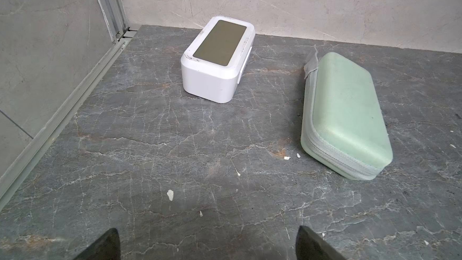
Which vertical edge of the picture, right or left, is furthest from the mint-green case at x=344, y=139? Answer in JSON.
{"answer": "left"}

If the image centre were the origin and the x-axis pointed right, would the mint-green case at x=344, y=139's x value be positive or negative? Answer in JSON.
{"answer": "positive"}

